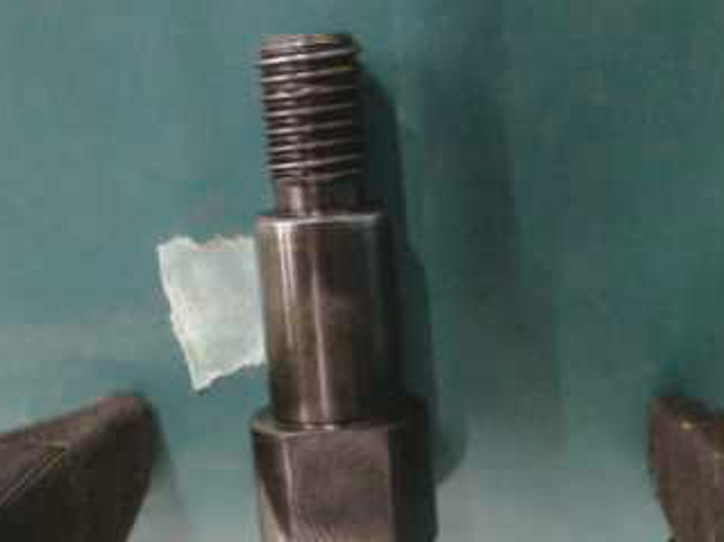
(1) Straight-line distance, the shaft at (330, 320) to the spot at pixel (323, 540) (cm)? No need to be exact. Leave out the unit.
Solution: 2
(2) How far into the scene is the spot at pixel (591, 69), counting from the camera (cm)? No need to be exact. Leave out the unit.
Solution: 16
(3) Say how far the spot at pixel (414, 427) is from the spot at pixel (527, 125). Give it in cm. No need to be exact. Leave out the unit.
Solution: 3
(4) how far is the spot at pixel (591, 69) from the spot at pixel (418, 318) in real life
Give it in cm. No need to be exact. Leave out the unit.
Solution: 3
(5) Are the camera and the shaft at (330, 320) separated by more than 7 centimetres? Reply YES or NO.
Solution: YES
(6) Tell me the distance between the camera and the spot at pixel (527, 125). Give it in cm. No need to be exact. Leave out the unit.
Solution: 16
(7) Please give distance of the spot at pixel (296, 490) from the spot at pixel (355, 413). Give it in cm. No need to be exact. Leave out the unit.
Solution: 1
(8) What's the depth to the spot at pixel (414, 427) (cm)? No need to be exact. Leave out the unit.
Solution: 15
